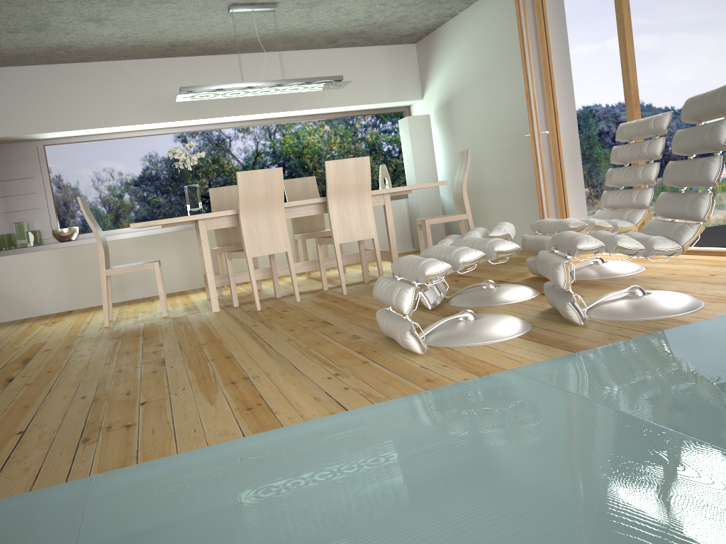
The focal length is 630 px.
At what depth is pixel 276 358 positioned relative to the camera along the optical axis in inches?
119

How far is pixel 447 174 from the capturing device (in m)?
7.27

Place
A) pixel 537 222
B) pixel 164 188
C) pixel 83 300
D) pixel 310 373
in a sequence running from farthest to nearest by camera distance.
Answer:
pixel 164 188
pixel 83 300
pixel 537 222
pixel 310 373

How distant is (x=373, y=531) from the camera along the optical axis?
4.32ft

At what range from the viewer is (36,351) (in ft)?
13.7

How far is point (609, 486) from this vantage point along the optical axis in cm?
137

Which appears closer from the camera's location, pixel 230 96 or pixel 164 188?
pixel 230 96

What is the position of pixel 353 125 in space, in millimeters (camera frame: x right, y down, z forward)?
(-118, -1578, 7731)

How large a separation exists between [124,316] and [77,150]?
2.38 m

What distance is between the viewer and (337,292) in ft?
16.3

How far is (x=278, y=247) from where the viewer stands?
4.70m

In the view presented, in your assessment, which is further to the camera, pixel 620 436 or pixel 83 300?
pixel 83 300

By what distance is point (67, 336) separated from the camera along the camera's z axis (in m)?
4.63

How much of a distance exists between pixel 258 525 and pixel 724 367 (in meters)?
1.54

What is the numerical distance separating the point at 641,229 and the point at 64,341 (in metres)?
3.82

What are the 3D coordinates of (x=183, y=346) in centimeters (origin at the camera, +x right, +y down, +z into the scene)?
(-103, 54, 362)

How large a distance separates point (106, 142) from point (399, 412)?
5.86 m

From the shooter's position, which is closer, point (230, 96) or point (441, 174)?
point (230, 96)

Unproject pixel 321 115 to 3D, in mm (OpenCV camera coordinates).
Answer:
(-499, -1663, 7561)

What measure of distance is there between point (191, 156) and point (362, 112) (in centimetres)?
299

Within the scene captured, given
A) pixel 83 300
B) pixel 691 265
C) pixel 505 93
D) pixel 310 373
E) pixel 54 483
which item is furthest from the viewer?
pixel 83 300

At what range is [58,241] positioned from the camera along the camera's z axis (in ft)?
21.8

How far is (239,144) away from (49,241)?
2283 mm
